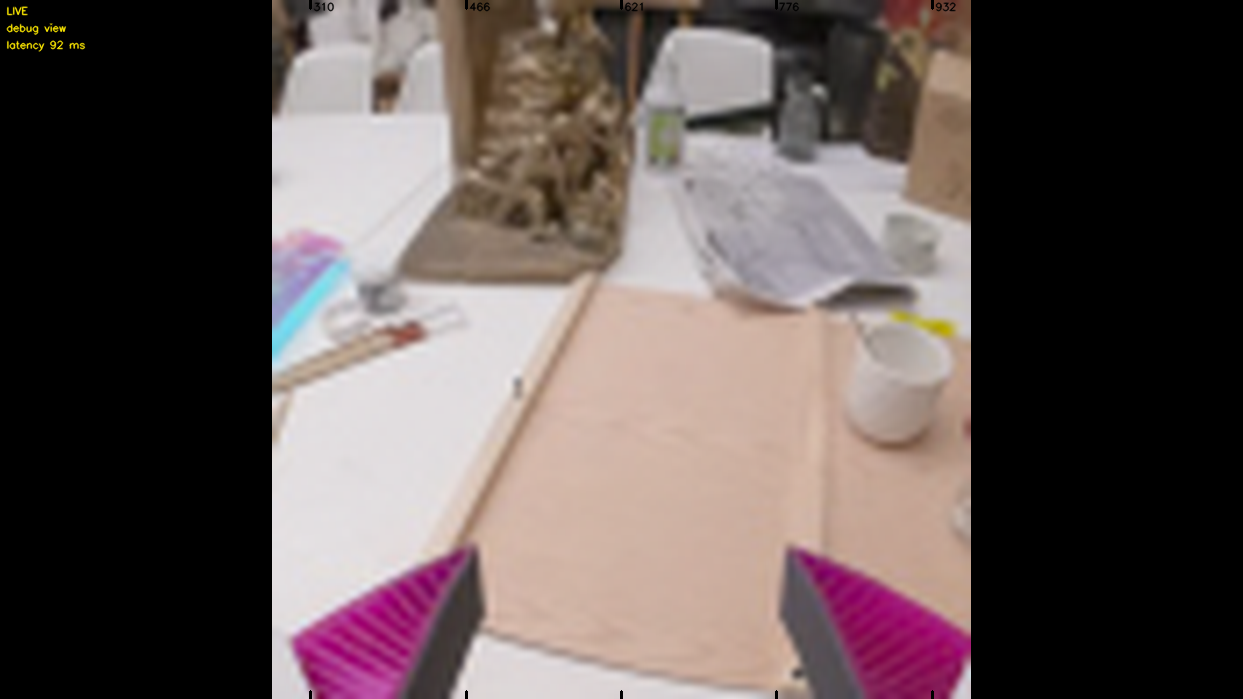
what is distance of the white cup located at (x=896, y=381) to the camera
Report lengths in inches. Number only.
19.5
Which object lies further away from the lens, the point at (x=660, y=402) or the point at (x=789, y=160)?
point at (x=789, y=160)
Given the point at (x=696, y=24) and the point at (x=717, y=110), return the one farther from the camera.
point at (x=696, y=24)
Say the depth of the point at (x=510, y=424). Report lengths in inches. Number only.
21.5
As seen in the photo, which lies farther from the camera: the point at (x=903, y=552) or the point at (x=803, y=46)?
point at (x=803, y=46)
